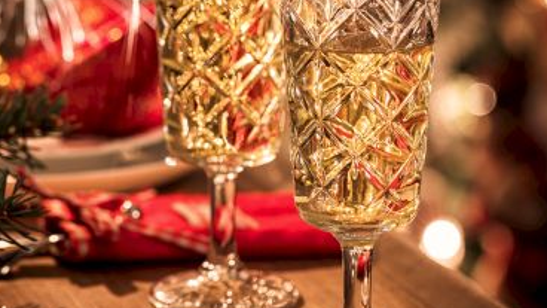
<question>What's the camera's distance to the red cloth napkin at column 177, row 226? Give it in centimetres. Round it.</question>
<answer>92 cm.</answer>
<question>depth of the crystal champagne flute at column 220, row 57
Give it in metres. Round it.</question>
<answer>It's about 0.85 m away.</answer>
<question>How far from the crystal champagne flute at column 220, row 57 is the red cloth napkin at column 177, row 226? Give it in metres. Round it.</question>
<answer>Best guess: 0.10 m.</answer>
